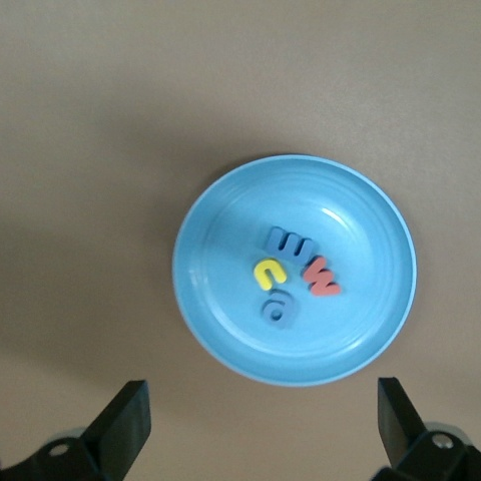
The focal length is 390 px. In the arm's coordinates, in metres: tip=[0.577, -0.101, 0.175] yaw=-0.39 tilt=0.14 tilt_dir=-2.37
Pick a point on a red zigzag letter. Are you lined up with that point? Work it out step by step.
Red zigzag letter: pixel (318, 276)
Spot straight below the gripper: (285, 264)
Gap right in the image ~ 0.027 m
Gap up in the image ~ -0.008 m
Image right, in the arm's axes = (cos(yaw), sin(yaw)) = (cos(-0.39), sin(-0.39)) = (0.925, -0.380)
Image up, in the arm's axes = (-sin(yaw), cos(yaw)) = (0.380, 0.925)
Move = gap right * image right + gap up * image up = 0.027 * (0.925, -0.380) + (-0.008) * (0.380, 0.925) = (0.022, -0.018) m
Goal = tip + move = (0.577, -0.101) + (0.022, -0.018) = (0.599, -0.119) m
Length of the move = sqrt(0.022**2 + (-0.018)**2) = 0.028 m
Lined up (within 0.02 m)? 0.028 >= 0.02, so no
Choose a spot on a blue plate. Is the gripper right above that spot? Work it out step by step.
Blue plate: pixel (289, 335)
Spot straight below the gripper: (285, 264)
Gap right in the image ~ 0.002 m
Gap up in the image ~ -0.065 m
Image right, in the arm's axes = (cos(yaw), sin(yaw)) = (cos(-0.39), sin(-0.39)) = (0.925, -0.380)
Image up, in the arm's axes = (-sin(yaw), cos(yaw)) = (0.380, 0.925)
Move = gap right * image right + gap up * image up = 0.002 * (0.925, -0.380) + (-0.065) * (0.380, 0.925) = (-0.023, -0.061) m
Goal = tip + move = (0.577, -0.101) + (-0.023, -0.061) = (0.554, -0.162) m
Length of the move = sqrt((-0.023)**2 + (-0.061)**2) = 0.065 m
Lined up (within 0.02 m)? 0.065 >= 0.02, so no
